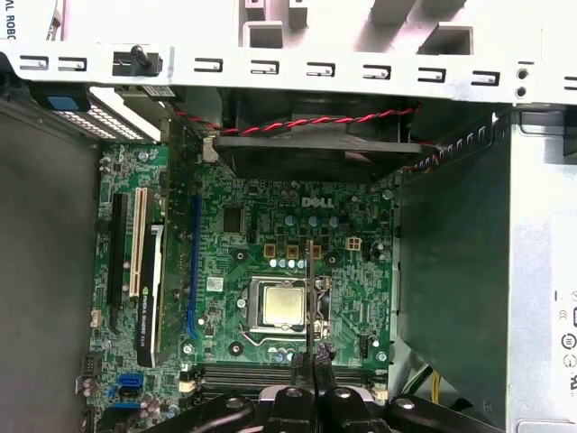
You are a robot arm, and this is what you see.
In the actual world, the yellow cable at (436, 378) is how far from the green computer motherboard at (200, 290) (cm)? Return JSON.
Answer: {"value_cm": 19.6}
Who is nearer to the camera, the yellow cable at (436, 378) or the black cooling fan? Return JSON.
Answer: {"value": "black cooling fan"}
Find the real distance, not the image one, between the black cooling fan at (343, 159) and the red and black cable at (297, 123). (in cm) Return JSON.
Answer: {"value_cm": 4.6}
